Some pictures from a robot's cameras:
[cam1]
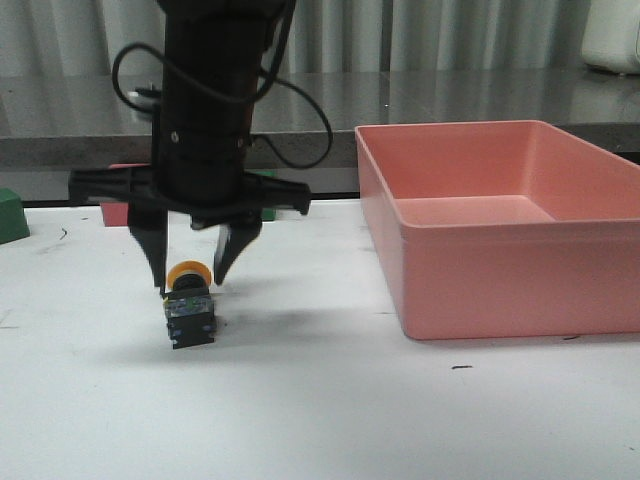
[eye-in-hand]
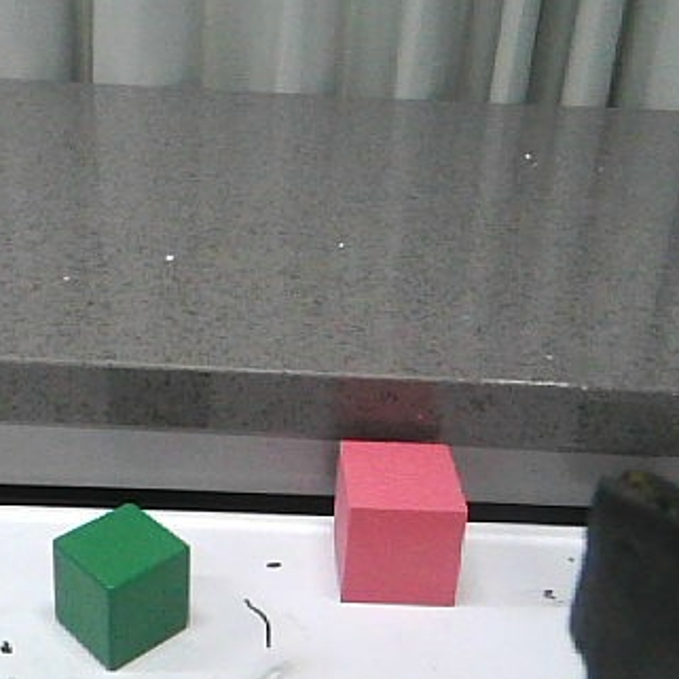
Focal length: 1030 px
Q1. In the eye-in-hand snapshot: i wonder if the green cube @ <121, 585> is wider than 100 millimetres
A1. no

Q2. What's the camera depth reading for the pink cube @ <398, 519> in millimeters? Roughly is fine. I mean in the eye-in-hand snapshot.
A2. 511 millimetres

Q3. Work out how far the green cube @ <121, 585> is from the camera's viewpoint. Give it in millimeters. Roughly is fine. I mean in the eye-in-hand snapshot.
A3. 470 millimetres

